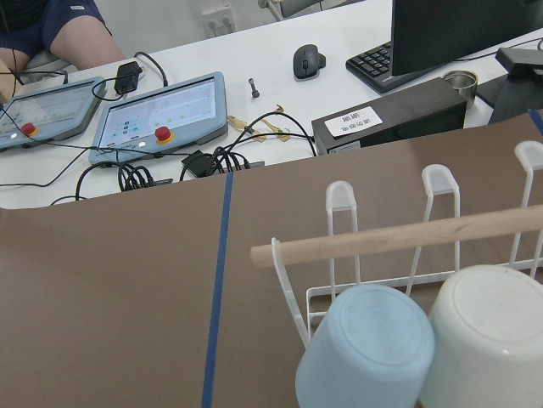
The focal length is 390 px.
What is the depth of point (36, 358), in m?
0.430
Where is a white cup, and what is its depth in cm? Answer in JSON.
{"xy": [492, 341], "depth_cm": 18.6}
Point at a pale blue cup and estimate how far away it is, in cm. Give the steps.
Position in the image: (365, 348)
Endpoints: (309, 345), (434, 345)
Size in the image = 434 - 309 = 125 px
Physical size: about 6.8 cm
Distance from the camera = focal length * physical size / size in the image = 390 * 6.8 / 125 = 21.2 cm
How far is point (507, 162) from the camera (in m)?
0.456
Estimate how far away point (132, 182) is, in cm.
68.1
